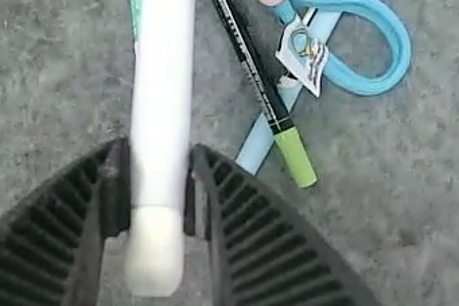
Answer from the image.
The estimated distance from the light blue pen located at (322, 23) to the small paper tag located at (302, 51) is 1.8cm.
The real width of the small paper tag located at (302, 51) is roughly 2.7cm.
